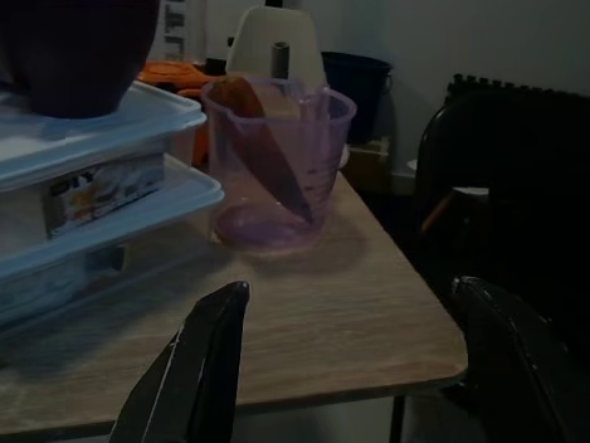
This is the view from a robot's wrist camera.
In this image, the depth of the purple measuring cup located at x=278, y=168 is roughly 0.336 m.
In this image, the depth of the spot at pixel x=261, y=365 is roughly 0.275 m.
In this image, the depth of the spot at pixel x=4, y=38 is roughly 0.237 m.
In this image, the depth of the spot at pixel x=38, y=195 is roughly 0.244 m.
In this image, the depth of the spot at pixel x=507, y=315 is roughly 0.090 m.
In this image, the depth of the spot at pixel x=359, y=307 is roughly 0.329 m.
